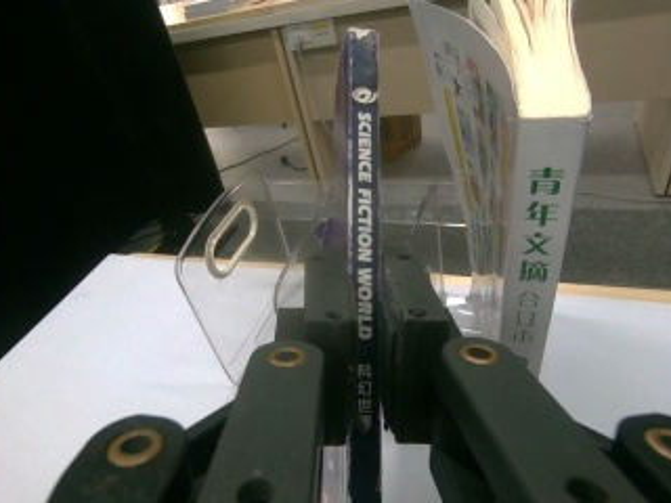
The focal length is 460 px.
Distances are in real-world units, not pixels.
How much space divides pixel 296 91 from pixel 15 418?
4.702ft

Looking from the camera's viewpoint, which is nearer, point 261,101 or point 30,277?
point 30,277

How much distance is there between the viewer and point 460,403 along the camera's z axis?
0.210 ft

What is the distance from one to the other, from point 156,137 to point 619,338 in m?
1.489

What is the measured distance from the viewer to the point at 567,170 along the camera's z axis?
128mm

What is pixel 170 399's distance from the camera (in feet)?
1.338

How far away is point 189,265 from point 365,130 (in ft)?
0.895

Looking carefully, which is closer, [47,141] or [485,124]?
[485,124]

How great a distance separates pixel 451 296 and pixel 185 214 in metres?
1.474

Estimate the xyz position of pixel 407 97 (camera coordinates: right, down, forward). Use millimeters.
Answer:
(242, -519, 1546)

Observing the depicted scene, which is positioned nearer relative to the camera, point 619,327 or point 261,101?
point 619,327

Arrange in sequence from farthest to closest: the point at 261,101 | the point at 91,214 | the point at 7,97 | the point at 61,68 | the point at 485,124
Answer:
the point at 261,101, the point at 91,214, the point at 61,68, the point at 7,97, the point at 485,124

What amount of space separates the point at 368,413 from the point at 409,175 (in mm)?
1882

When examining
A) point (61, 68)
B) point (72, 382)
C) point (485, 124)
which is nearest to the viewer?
point (485, 124)

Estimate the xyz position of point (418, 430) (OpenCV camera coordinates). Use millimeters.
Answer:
(15, 32, 82)

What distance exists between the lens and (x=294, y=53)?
5.098 ft

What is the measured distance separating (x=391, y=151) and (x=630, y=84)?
90.7 centimetres

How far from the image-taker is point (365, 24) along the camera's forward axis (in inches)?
55.92

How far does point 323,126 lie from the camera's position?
5.797 feet

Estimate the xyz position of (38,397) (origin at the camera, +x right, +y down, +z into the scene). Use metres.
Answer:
(-0.298, 0.146, 0.443)

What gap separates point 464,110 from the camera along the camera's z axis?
25.2 centimetres

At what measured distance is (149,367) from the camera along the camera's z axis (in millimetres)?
444

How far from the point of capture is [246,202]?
0.400 metres
